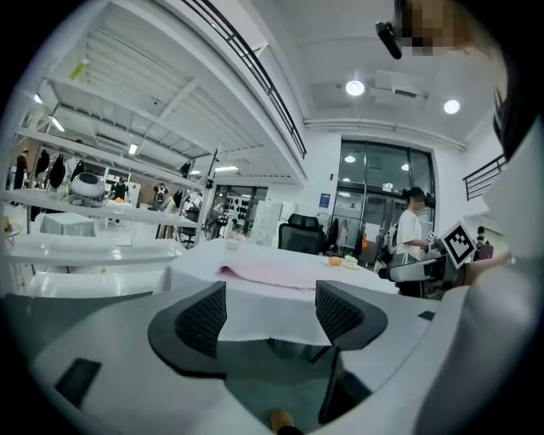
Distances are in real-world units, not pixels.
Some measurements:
(1) Next, the distance between the point at [291, 125] and the point at [298, 151]. Tell me briefly.
Solution: It's about 0.89 meters.
(2) How far is the point at [348, 249] from me, looking through this camera? Tell me briefly.
Solution: Somewhere near 3.68 meters.
(3) For the point at [184, 259] and the point at [291, 125], whose distance to the camera is larger? Tell me briefly.
Solution: It would be the point at [291, 125].
(4) Measure how much further back the point at [298, 151] is relative to the point at [209, 155]. Tell me briefly.
Solution: It's 1.70 meters deeper.
(5) What's the camera depth reading for the point at [277, 282]? Tell me briefly.
Solution: Maybe 0.45 meters.
(6) Quick one: depth of the point at [321, 165]? Tell me briefly.
Solution: Roughly 4.18 meters from the viewpoint.
(7) How far is it from the point at [321, 165] over to the point at [277, 282]? Tell me briefly.
Solution: Approximately 4.62 meters.
